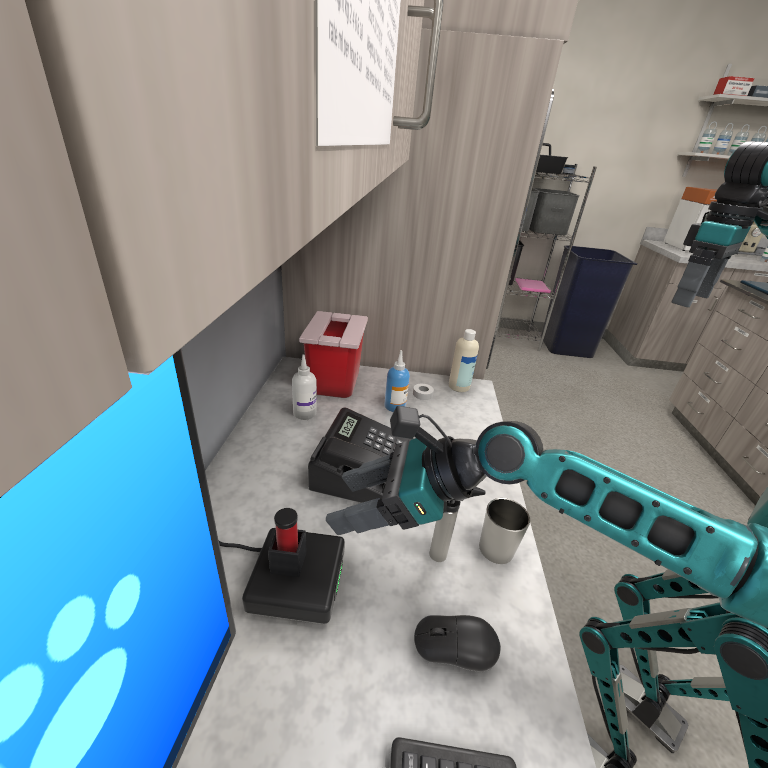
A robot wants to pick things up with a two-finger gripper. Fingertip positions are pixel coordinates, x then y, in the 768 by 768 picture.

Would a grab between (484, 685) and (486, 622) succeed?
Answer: Yes

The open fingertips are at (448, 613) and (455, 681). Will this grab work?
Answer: Yes

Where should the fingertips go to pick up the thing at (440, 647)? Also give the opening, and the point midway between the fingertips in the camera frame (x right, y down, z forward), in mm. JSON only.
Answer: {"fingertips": [[456, 612], [461, 685]], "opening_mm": 90, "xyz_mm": [99, 346, 538]}

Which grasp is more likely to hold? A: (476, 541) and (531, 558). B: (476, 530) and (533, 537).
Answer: B

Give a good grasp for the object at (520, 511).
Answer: [[477, 515], [531, 539]]

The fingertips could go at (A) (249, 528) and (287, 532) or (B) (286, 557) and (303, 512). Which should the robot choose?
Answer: B

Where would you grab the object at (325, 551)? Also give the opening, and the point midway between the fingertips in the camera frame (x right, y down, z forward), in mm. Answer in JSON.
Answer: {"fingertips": [[258, 543], [314, 525]], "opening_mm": 75, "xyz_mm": [-129, 201, 545]}

